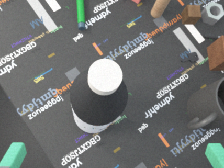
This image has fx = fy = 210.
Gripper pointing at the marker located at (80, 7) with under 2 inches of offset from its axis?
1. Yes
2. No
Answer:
2.
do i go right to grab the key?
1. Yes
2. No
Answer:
1.
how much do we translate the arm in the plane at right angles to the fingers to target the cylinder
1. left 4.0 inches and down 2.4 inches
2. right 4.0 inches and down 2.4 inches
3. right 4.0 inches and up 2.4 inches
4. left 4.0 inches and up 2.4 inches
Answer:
3.
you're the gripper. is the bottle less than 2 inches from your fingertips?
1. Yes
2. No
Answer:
2.
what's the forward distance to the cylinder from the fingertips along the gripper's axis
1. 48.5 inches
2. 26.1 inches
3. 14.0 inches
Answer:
3.
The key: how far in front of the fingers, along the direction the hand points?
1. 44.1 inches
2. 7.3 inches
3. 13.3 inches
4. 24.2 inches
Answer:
3.
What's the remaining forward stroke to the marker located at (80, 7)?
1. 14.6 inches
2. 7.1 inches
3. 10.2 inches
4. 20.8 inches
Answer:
1.
